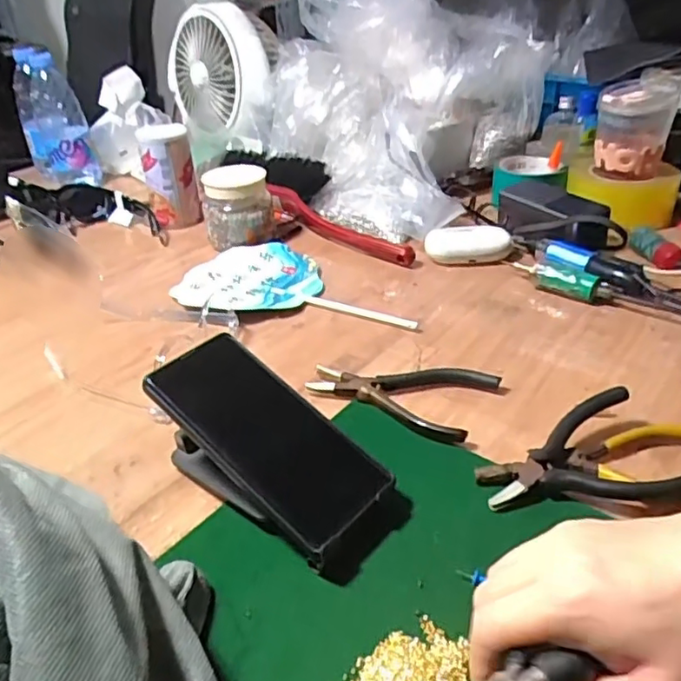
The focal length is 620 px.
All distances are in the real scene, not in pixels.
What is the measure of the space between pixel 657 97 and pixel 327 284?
42.3 centimetres

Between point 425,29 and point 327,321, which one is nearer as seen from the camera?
point 327,321

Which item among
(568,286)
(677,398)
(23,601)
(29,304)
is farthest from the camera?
(29,304)

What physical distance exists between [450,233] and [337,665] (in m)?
0.473

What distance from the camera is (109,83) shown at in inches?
40.37

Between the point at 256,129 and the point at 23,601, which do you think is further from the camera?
the point at 256,129

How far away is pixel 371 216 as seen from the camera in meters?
0.738

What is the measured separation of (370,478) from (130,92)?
2.997ft

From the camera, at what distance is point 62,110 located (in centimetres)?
94.3

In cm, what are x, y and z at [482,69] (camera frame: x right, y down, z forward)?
(19.3, -36.8, 83.8)

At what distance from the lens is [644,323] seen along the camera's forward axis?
0.555m

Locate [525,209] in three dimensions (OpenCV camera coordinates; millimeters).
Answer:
(208, -147, 695)

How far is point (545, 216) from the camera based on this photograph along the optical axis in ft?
2.201

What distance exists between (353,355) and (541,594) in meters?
0.333

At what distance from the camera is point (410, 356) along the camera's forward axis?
53.5cm

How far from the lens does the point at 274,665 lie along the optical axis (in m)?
0.315

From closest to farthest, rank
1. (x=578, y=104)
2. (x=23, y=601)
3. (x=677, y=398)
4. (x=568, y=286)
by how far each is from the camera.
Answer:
(x=23, y=601), (x=677, y=398), (x=568, y=286), (x=578, y=104)

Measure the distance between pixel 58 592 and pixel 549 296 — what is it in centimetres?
51.0

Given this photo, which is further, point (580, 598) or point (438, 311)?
point (438, 311)

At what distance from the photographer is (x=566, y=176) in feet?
2.458

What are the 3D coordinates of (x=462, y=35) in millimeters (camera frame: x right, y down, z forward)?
(176, -441, 894)

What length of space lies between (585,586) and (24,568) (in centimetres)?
20.0

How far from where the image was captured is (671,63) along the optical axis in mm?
769
